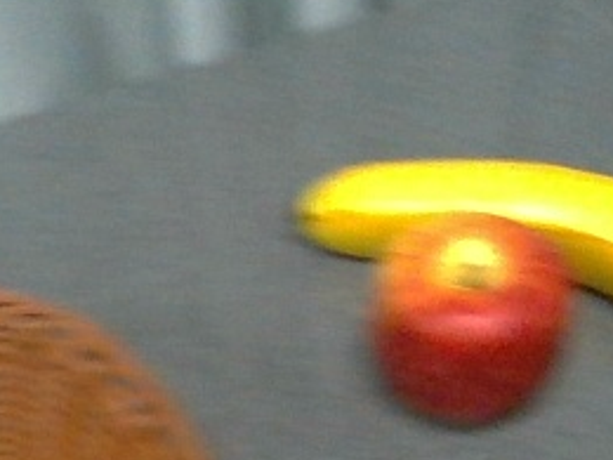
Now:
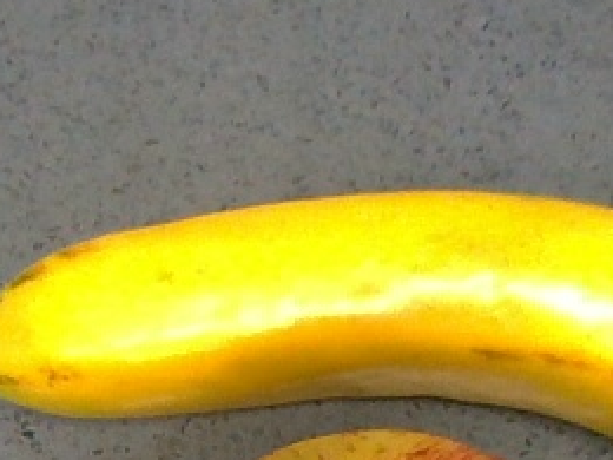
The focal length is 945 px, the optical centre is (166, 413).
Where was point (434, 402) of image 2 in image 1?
hidden
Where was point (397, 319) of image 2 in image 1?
[504, 210]
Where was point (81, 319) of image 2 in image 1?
[356, 194]
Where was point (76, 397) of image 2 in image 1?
[346, 232]
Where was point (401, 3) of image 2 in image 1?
[551, 114]
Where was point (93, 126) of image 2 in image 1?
[370, 147]
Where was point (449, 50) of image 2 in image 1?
[572, 137]
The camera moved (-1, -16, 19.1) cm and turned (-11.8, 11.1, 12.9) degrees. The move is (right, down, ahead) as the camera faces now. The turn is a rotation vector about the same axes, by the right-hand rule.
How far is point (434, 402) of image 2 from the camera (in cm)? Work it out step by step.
In image 1: hidden, so can't triangulate
Depth ≈ 20.0 cm
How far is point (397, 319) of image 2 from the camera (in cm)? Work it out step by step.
In image 1: (504, 210)
Lens distortion: small
Corrected for the turn = (504, 210) rotated by (11.8, -11.1, -12.9) degrees = (250, -45)
Disparity in y = -45 - 319 = -364 px
Pixels from centre = -45 - 413 = -458 px
Depth = (focal length * move down - pixels from centre * move ahead) / disparity = (945 * (-16) - (-458) * 19.1) / (-364) = (-15120 - (-8747.8)) / (-364) = -6372.2 / (-364) = 17.5 cm
